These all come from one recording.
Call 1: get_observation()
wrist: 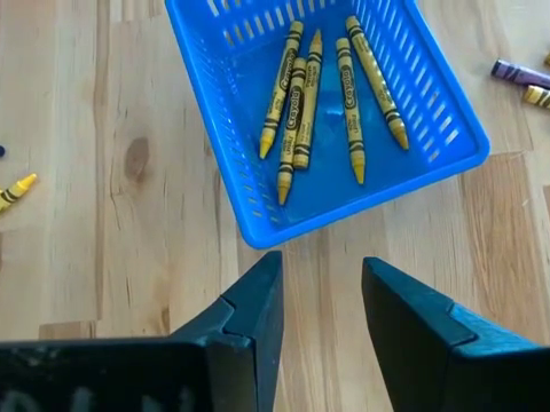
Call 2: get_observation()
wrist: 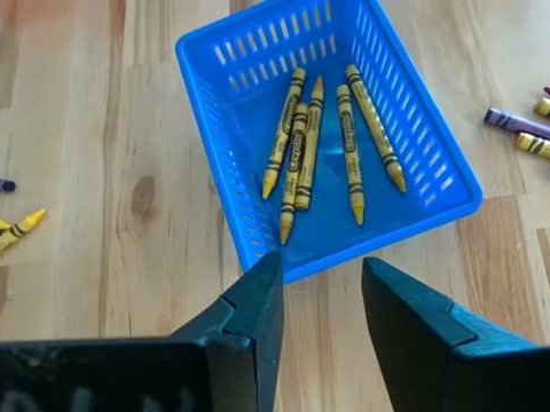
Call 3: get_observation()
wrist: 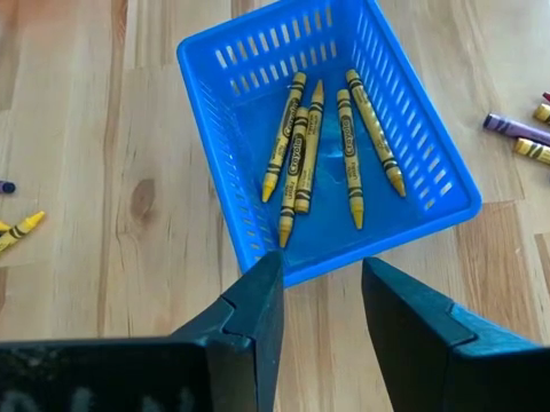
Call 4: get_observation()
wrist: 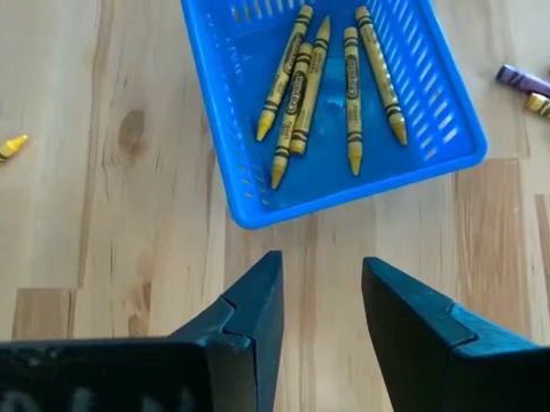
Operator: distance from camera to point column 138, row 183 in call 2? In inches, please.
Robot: about 10.3 in
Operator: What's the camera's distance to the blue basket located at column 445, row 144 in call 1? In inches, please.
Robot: about 7.1 in
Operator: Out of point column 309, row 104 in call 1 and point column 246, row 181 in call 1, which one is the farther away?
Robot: point column 309, row 104 in call 1
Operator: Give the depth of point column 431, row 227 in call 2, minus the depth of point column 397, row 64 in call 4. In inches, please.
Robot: -1.8 in
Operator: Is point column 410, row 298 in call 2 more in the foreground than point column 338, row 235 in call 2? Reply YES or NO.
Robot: YES
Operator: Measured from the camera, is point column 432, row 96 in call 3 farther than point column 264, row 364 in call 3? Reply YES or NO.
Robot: YES
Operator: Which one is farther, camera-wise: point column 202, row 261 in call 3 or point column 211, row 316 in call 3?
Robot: point column 202, row 261 in call 3
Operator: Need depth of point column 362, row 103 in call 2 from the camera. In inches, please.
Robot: about 9.2 in
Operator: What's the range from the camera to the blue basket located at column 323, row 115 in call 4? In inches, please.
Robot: about 8.8 in
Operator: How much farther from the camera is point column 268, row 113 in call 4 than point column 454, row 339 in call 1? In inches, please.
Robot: 6.4 in
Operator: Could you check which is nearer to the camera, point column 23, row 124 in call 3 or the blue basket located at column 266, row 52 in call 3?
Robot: the blue basket located at column 266, row 52 in call 3
